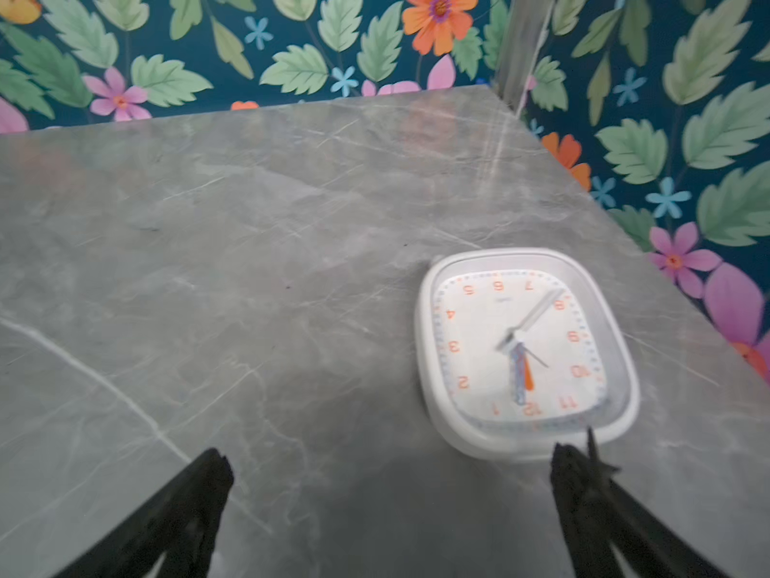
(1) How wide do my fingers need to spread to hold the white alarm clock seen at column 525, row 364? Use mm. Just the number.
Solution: 92
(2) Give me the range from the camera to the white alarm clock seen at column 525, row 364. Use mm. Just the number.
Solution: 148
